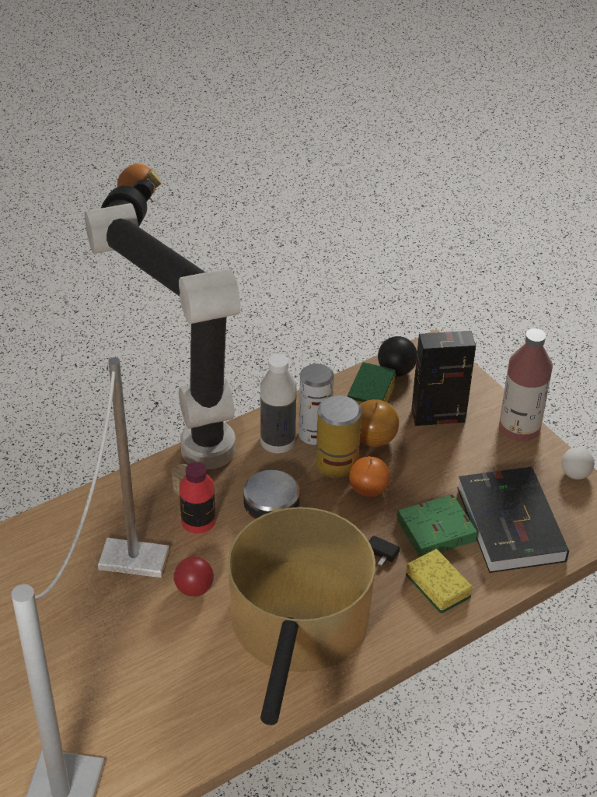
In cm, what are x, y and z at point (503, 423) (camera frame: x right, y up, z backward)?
(32.8, -3.9, -219.6)

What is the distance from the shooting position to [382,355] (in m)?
2.271

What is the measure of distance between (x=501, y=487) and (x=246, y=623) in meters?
0.481

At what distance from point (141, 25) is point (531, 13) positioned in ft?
4.416

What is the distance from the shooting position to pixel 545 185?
156.93 inches

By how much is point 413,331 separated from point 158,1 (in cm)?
192.7

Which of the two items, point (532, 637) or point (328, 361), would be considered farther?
point (328, 361)

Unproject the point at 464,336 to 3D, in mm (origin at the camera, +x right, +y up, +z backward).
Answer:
(257, 96, -2126)

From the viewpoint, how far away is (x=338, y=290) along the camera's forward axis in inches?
142.30

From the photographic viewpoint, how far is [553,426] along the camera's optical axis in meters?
3.251

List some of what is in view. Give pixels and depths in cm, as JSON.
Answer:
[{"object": "box", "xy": [442, 377], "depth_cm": 215.0}, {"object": "sponge", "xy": [438, 581], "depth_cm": 195.0}]

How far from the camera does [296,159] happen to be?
4063 mm

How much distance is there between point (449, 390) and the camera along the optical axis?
2170mm

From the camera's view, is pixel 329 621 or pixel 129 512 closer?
pixel 329 621

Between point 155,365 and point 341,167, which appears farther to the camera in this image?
point 341,167

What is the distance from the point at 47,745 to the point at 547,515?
82.7 centimetres

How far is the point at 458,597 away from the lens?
1.937 meters

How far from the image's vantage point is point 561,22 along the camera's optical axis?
470.6cm
